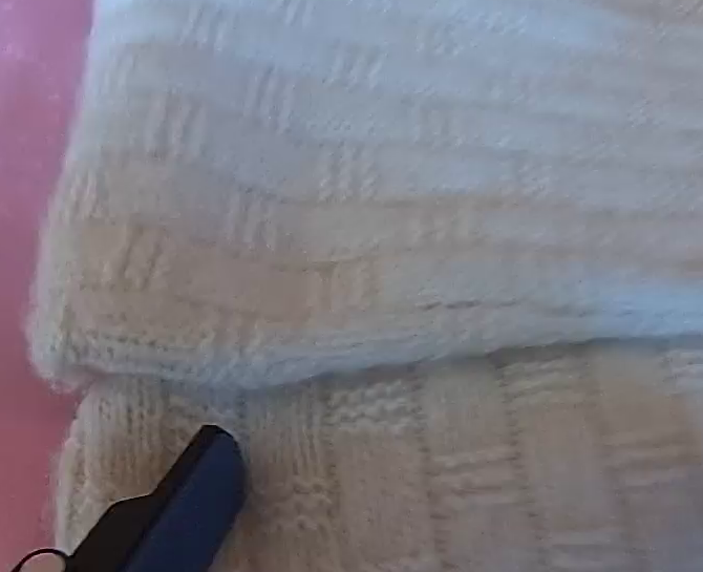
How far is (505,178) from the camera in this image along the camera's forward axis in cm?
13.3

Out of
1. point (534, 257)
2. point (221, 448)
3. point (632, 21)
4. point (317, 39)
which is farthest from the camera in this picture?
point (632, 21)

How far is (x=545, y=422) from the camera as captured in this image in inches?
4.51

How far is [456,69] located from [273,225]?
61 millimetres

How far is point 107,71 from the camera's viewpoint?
13.5 cm

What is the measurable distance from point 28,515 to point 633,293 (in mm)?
124

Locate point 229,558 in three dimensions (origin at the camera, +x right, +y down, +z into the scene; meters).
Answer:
(-0.022, 0.045, 0.102)

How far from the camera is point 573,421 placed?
0.375 feet

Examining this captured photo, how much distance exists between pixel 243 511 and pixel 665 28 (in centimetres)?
17.7

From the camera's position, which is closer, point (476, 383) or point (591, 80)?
point (476, 383)

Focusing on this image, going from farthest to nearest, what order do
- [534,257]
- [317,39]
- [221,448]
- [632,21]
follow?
[632,21]
[317,39]
[534,257]
[221,448]

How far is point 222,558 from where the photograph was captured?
0.102 meters

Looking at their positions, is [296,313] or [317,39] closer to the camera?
[296,313]

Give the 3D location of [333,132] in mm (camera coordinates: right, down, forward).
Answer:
(-4, -32, 136)

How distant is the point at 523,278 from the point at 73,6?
0.614 ft

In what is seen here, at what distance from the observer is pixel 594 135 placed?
142 millimetres

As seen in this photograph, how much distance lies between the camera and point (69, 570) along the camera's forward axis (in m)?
0.075

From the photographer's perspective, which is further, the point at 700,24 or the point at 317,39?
the point at 700,24

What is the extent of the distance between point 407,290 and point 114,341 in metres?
0.054

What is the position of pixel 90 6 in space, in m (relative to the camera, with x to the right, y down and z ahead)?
(-0.098, -0.095, 0.205)

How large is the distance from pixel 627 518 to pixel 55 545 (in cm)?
10.2

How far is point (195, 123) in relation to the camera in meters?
0.129

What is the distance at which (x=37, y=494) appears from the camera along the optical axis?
0.107 m
